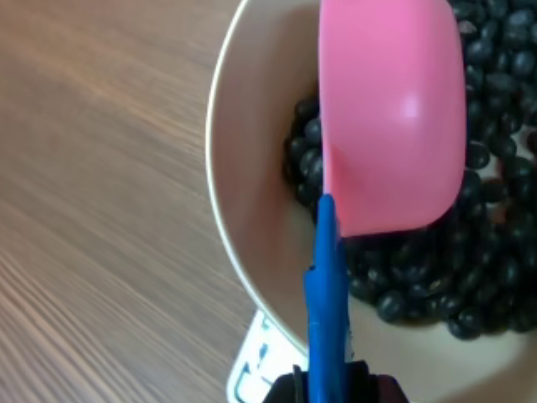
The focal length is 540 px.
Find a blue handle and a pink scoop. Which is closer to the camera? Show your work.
Blue handle: at (325, 276), depth ~ 9.2 cm
Pink scoop: at (388, 51), depth ~ 12.4 cm
Depths: 9.2 < 12.4
Closer to the camera: blue handle
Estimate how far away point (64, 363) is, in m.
0.316
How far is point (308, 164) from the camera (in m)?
0.190
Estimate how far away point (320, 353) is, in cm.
8.2
